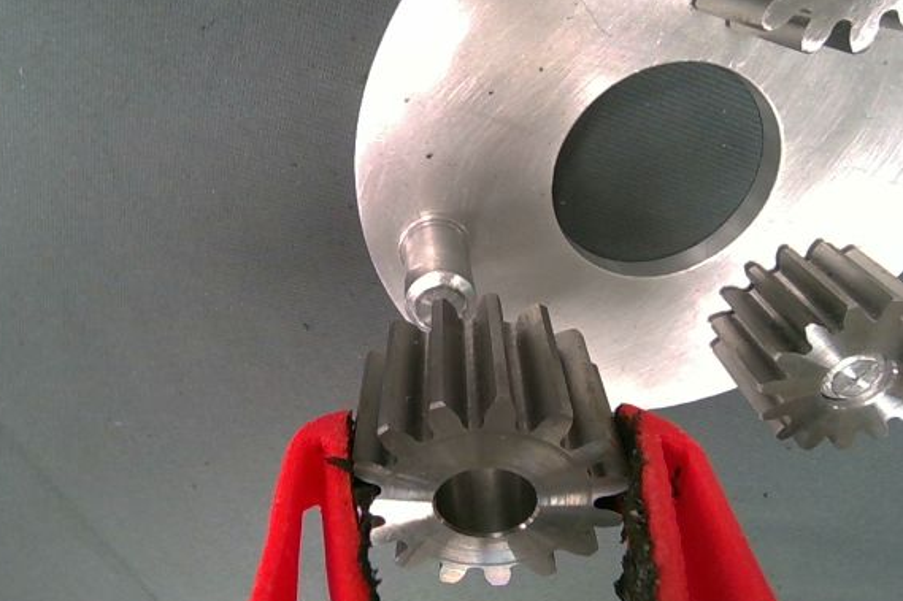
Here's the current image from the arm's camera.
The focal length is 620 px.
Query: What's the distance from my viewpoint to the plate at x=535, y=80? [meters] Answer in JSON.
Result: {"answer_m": 0.126}
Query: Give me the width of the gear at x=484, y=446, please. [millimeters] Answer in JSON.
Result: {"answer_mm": 36}
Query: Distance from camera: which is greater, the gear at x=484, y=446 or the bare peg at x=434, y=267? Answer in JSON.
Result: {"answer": "bare peg"}
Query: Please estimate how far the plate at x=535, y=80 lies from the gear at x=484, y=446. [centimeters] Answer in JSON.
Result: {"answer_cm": 7.8}
